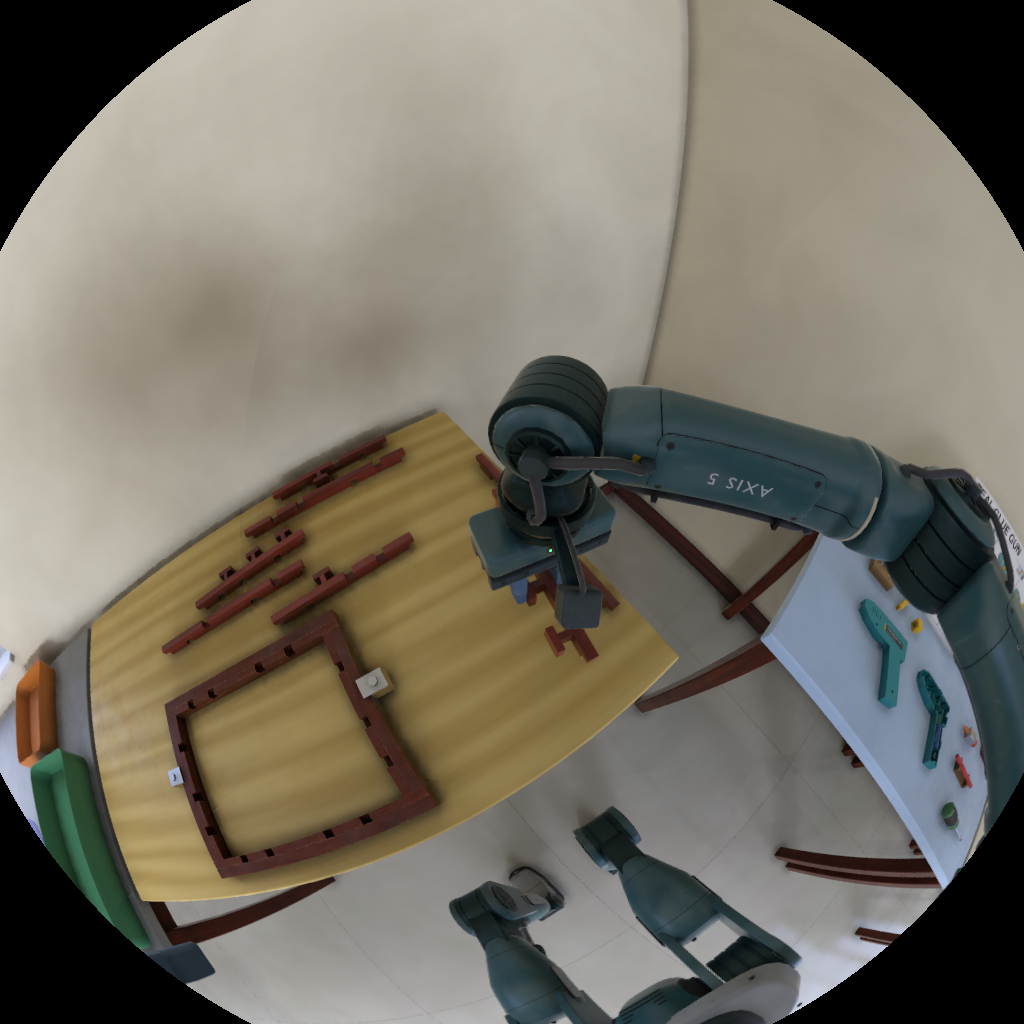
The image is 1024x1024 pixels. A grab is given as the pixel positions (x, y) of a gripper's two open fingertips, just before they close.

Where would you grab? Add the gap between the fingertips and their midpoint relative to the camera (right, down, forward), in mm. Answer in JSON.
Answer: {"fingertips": [[233, 561], [245, 593]], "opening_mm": 77, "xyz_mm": [-435, 104, 426]}

